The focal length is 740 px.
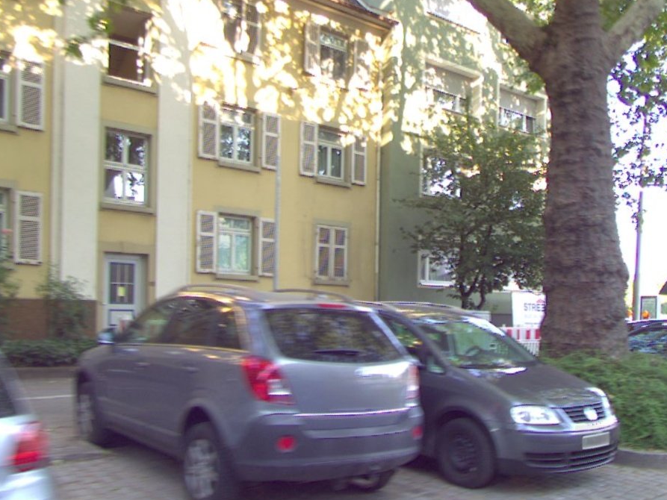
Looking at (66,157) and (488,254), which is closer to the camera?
(66,157)

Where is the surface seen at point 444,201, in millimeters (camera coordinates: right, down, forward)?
(3385, -1409, 23004)

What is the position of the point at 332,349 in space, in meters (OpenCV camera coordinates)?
(-0.01, 0.72, 5.49)

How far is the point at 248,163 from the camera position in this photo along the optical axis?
20.6m

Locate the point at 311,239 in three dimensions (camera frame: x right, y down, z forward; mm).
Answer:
(-657, -290, 22084)

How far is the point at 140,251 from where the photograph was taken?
1842 centimetres

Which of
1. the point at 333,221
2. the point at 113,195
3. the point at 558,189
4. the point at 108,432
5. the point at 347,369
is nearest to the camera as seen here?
the point at 347,369

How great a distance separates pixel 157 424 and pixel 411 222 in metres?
18.4

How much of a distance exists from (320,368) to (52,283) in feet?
39.6

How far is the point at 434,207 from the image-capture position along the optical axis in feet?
68.3

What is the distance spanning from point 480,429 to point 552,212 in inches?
174

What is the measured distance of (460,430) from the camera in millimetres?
6891

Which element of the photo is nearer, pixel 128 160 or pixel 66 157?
pixel 66 157

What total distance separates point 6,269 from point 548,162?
1144 cm

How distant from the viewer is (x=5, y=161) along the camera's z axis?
53.6ft

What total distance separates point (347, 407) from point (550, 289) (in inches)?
224

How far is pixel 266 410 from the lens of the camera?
5178 mm

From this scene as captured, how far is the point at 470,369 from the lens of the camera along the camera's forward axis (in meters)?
6.89

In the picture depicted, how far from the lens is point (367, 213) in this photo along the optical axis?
23.6 metres

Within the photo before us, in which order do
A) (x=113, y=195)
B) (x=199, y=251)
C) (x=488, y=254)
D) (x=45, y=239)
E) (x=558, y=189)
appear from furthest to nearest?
(x=488, y=254) → (x=199, y=251) → (x=113, y=195) → (x=45, y=239) → (x=558, y=189)

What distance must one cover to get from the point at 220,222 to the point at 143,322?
13271 mm

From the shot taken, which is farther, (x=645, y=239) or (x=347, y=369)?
(x=645, y=239)

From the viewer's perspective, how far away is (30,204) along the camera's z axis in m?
16.6
